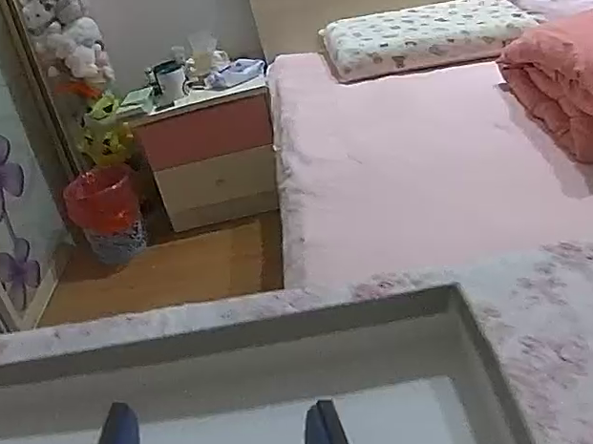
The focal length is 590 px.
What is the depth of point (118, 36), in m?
2.065
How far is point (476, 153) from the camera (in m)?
1.097
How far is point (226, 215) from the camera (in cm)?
205.6
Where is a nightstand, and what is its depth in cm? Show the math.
Location: (211, 156)
Edges: (195, 90), (225, 220)
Size in pixels = √((225 − 195)² + (220 − 90)²) = 133 px
Physical size ≈ 46.4 cm
Depth = focal length × physical size / size in pixels = 590 × 46.4 / 133 = 205.8 cm
